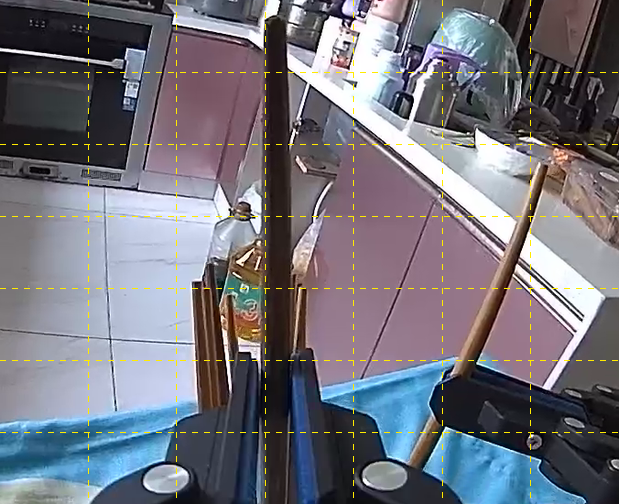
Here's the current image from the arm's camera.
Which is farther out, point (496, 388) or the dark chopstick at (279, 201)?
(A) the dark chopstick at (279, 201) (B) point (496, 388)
B
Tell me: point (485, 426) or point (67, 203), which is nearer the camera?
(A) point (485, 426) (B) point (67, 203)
A
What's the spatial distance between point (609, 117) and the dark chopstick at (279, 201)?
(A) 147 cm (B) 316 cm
B
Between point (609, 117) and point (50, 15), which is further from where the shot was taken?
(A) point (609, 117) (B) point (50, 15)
A
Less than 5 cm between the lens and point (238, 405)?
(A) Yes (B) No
B
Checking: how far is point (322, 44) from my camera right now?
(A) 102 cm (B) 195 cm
B
